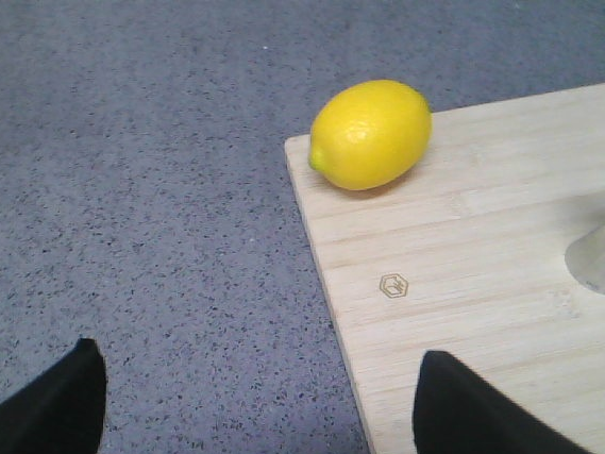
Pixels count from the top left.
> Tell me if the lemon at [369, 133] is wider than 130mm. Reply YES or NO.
NO
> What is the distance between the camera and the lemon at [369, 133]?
317mm
